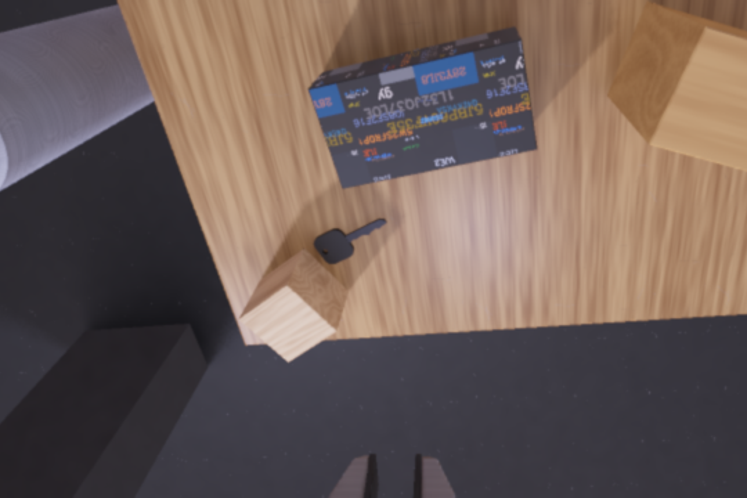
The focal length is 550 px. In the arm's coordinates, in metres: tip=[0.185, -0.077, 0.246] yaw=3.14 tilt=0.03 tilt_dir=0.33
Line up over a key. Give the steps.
Key: pixel (342, 241)
Spot straight below the gripper: (433, 146)
Gap right in the picture ~ -0.066 m
Gap up in the picture ~ -0.082 m
Picture right, in the arm's axes = (cos(yaw), sin(yaw)) = (cos(3.14), sin(3.14)) = (-1.000, 0.002)
Picture up, in the arm's axes = (-sin(yaw), cos(yaw)) = (-0.002, -1.000)
Move = gap right * picture right + gap up * picture up = -0.066 * (-1.000, 0.002) + (-0.082) * (-0.002, -1.000) = (0.066, 0.082) m
Target = tip + move = (0.185, -0.077) + (0.066, 0.082) = (0.251, 0.005) m
Distance to move = sqrt(0.066**2 + 0.082**2) = 0.105 m
Already lined up (within 0.02 m)? 0.105 >= 0.02, so no
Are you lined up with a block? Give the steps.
Block: pixel (746, 100)
Spot straight below the gripper: (433, 146)
Gap right in the picture ~ 0.140 m
Gap up in the picture ~ 0.038 m
Picture right, in the arm's axes = (cos(yaw), sin(yaw)) = (cos(3.14), sin(3.14)) = (-1.000, 0.002)
Picture up, in the arm's axes = (-sin(yaw), cos(yaw)) = (-0.002, -1.000)
Move = gap right * picture right + gap up * picture up = 0.140 * (-1.000, 0.002) + 0.038 * (-0.002, -1.000) = (-0.140, -0.038) m
Target = tip + move = (0.185, -0.077) + (-0.140, -0.038) = (0.045, -0.115) m
Distance to move = sqrt((-0.140)**2 + (-0.038)**2) = 0.145 m
Lined up (within 0.02 m)? 0.145 >= 0.02, so no
